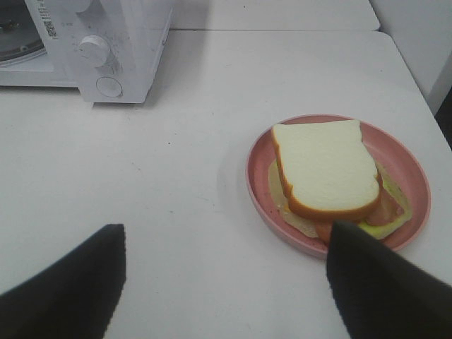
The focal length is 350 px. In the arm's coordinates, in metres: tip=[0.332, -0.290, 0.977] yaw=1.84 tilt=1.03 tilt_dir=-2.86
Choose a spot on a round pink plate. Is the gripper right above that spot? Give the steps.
Round pink plate: pixel (409, 170)
Where the gripper would land: below the picture
Gap right in the picture ≈ 0.223 m
Gap up in the picture ≈ 0.197 m
Picture right, in the arm's axes = (cos(yaw), sin(yaw)) = (cos(1.84), sin(1.84)) = (-0.266, 0.964)
Picture up, in the arm's axes = (-sin(yaw), cos(yaw)) = (-0.964, -0.266)
Move = gap right × picture right + gap up × picture up = 0.223 × (-0.266, 0.964) + 0.197 × (-0.964, -0.266) = (-0.249, 0.163) m
Goal = tip + move = (0.332, -0.290) + (-0.249, 0.163) = (0.083, -0.127) m
Distance to move = √((-0.249)² + 0.163²) = 0.298 m
Lined up (within 0.02 m)? 0.298 ≥ 0.02, so no
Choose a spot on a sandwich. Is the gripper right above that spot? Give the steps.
Sandwich: pixel (325, 170)
Where the gripper would land: below the picture
Gap right in the picture ≈ 0.110 m
Gap up in the picture ≈ 0.173 m
Picture right, in the arm's axes = (cos(yaw), sin(yaw)) = (cos(1.84), sin(1.84)) = (-0.266, 0.964)
Picture up, in the arm's axes = (-sin(yaw), cos(yaw)) = (-0.964, -0.266)
Move = gap right × picture right + gap up × picture up = 0.110 × (-0.266, 0.964) + 0.173 × (-0.964, -0.266) = (-0.196, 0.060) m
Goal = tip + move = (0.332, -0.290) + (-0.196, 0.060) = (0.136, -0.230) m
Distance to move = √((-0.196)² + 0.060²) = 0.205 m
Lined up (within 0.02 m)? 0.205 ≥ 0.02, so no
